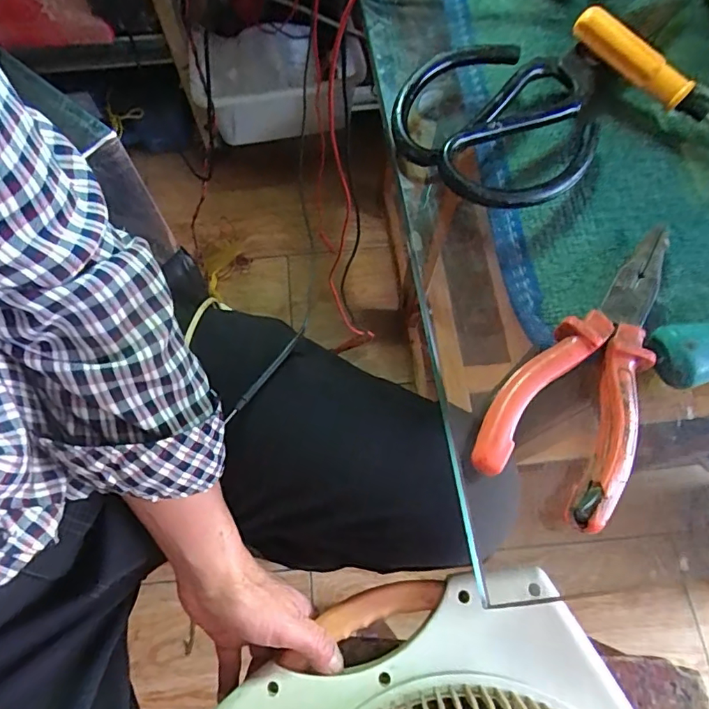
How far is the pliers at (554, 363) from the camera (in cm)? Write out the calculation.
Opposite edges: (662, 229), (585, 532)
Physical size parallel to the image plane ≈ 12.7 cm
Size in the image = √((662 − 585)² + (532 − 229)²) = 313 px
Focal length ≈ 490 px
Distance = focal length × physical size ÷ size in the image = 490 × 12.7 ÷ 313 = 19.9 cm
